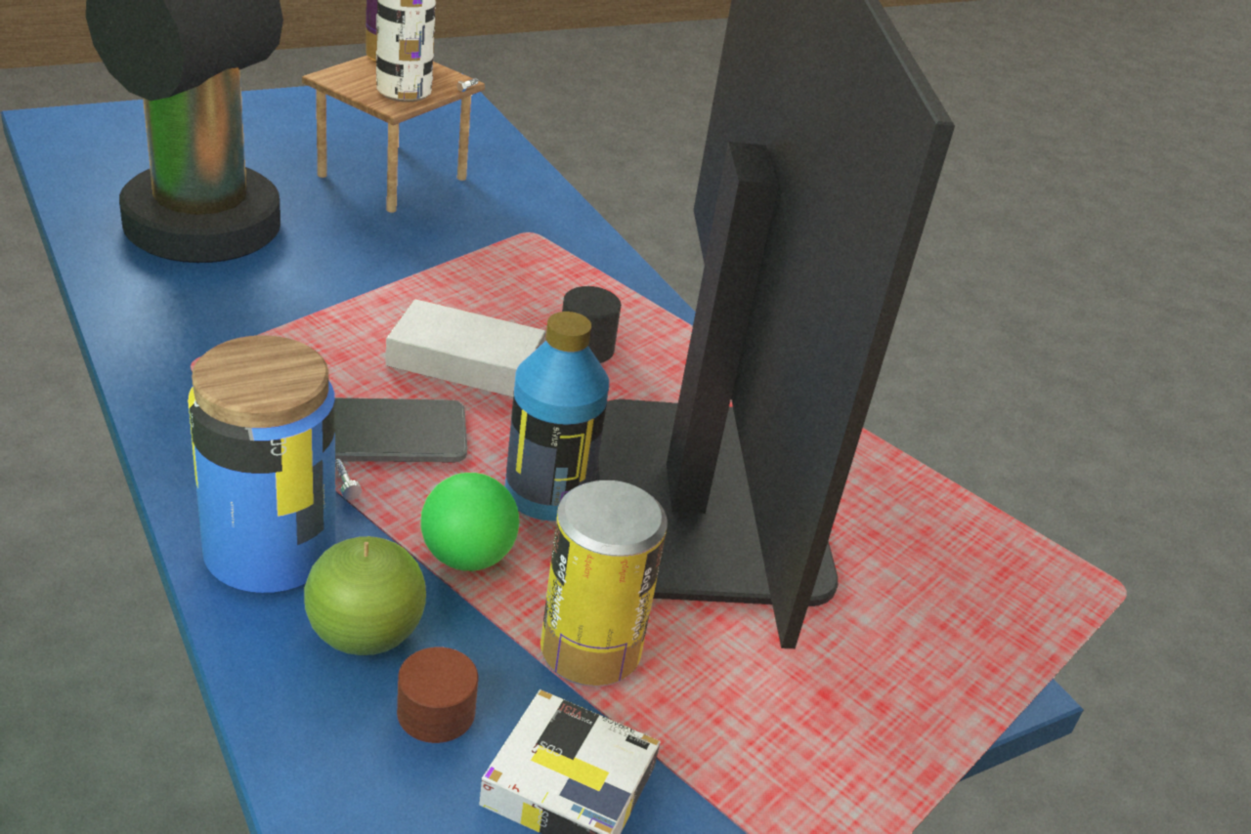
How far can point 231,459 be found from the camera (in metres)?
0.77

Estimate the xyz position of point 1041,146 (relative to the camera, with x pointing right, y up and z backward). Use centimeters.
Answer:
(115.9, 75.3, -355.7)

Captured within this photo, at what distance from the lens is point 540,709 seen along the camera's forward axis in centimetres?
75.9

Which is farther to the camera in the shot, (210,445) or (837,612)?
(837,612)

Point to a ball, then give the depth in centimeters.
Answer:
(469, 521), 83.5 centimeters

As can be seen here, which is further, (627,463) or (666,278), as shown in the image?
(666,278)

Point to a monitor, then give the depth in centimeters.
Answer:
[786, 301], 74.8 centimeters

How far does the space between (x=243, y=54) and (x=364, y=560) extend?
525 mm

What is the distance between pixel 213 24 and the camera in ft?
3.40

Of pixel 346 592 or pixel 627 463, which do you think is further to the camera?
pixel 627 463

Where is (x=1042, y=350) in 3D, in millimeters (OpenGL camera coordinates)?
(877, 141, -2685)

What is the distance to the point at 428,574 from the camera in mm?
872

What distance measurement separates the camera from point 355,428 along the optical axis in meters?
0.97

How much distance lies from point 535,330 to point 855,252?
1.623 ft

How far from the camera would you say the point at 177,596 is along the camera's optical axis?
82.7 centimetres

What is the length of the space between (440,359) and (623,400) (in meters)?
0.15

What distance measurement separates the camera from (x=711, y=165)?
3.387 ft

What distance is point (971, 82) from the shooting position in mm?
3888

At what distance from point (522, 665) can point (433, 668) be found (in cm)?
7.4
